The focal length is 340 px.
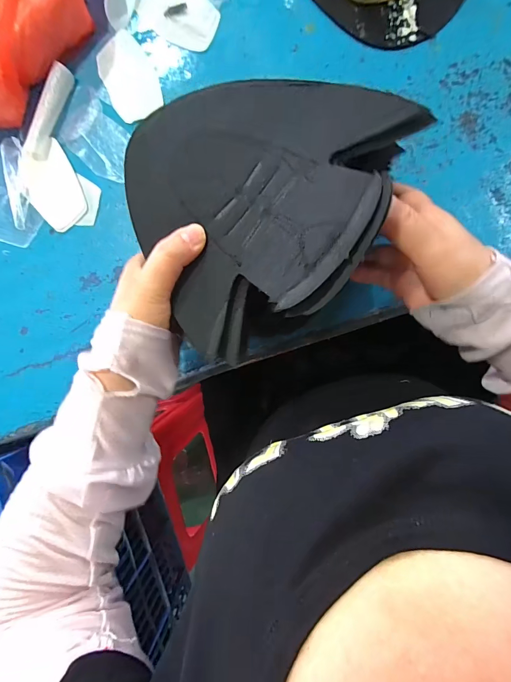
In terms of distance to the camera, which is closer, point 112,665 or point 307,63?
point 112,665

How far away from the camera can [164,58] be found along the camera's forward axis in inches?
13.71

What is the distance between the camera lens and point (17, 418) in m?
0.383

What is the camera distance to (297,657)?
5.87 inches

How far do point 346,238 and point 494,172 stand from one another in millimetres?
233

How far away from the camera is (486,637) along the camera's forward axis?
0.136 metres

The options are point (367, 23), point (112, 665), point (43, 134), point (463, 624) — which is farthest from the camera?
point (43, 134)

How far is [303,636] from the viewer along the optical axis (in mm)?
152

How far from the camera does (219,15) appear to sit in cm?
34.1

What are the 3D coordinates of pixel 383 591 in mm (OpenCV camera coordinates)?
(61, 119, 162)

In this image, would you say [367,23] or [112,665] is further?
[367,23]

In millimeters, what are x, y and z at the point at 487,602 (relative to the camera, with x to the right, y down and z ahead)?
(99, 112, 145)

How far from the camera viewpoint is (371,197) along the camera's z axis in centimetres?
18.7

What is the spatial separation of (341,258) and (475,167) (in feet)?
0.755

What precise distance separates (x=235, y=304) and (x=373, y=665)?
0.197 metres

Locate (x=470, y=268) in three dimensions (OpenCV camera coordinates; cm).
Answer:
(13.2, -4.4, 20.7)

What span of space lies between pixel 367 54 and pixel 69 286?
381mm

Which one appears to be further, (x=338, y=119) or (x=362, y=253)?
(x=338, y=119)

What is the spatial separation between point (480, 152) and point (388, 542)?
0.344 meters

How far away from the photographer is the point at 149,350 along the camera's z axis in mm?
237

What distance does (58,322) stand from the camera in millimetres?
374

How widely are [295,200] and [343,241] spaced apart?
0.167 ft

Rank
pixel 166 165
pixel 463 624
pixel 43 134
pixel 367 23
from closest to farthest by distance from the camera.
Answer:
pixel 463 624 → pixel 166 165 → pixel 367 23 → pixel 43 134
